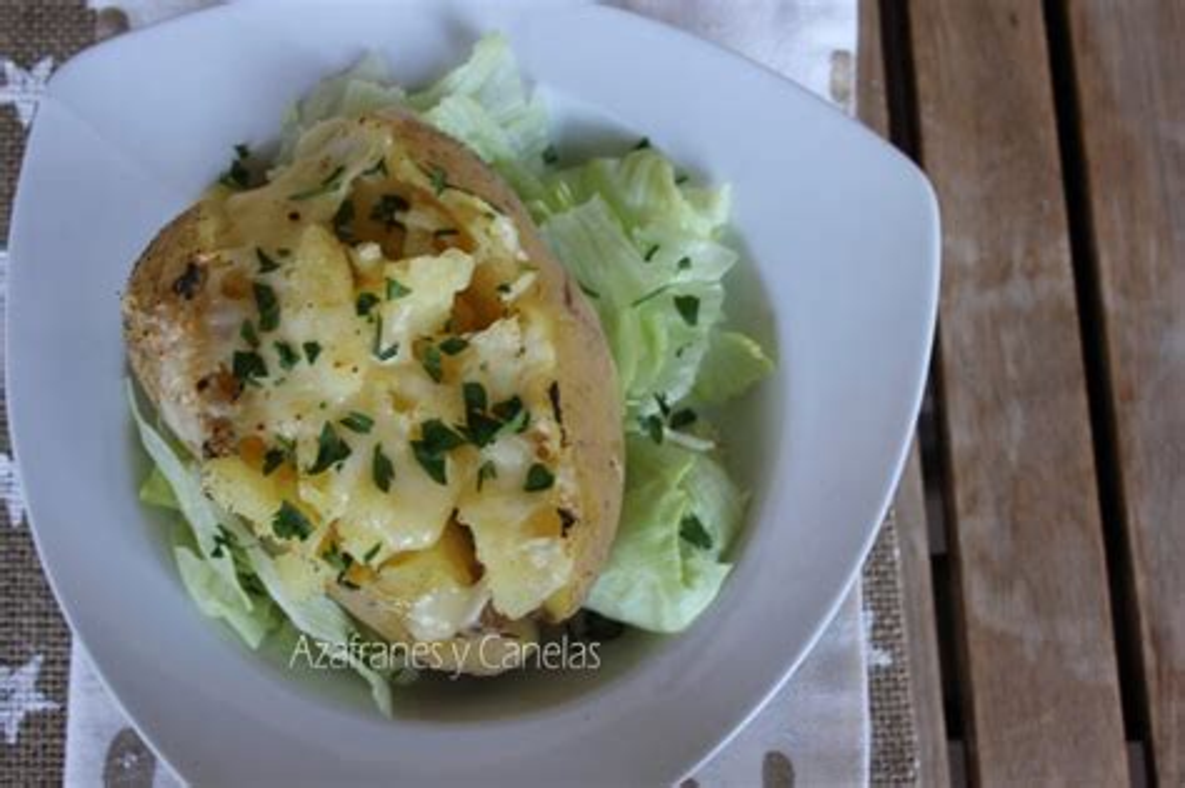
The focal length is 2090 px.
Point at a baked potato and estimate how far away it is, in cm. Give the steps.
Position in the image: (388, 386)
Edges: (223, 186), (558, 621)
Size in the image = √((558 - 223)² + (621 - 186)²) = 549 px
Actual size ≈ 11.6 cm
Distance = focal length × actual size / size in the image = 2090 × 11.6 / 549 = 44.2 cm
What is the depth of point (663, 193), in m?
0.50
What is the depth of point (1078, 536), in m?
0.55
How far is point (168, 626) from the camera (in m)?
0.48
